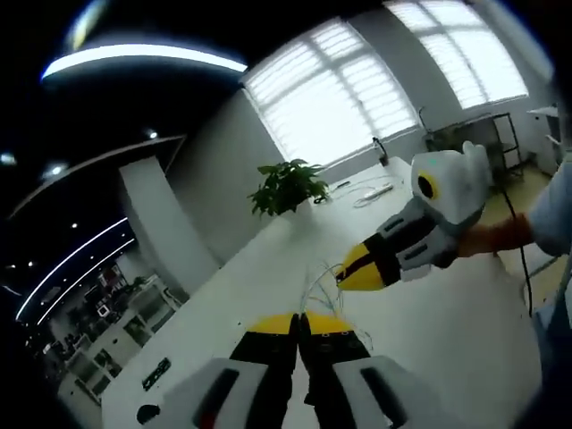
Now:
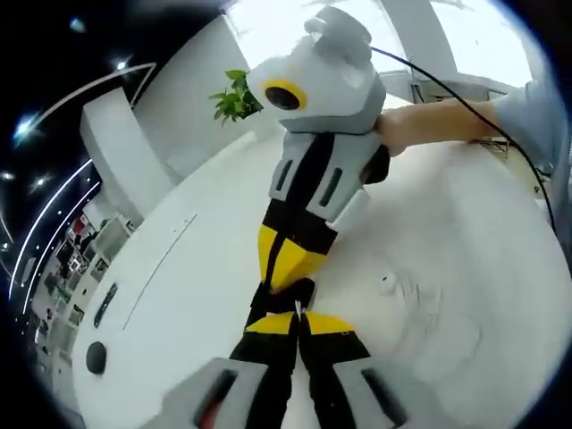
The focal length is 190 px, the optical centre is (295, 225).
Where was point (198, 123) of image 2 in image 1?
[233, 200]
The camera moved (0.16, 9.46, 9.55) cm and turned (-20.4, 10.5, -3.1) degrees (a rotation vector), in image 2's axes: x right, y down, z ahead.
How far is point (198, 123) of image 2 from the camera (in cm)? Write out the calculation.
Same point in image 1: (233, 200)
Lens distortion: too large to triangulate
Depth ≈ 229.2 cm
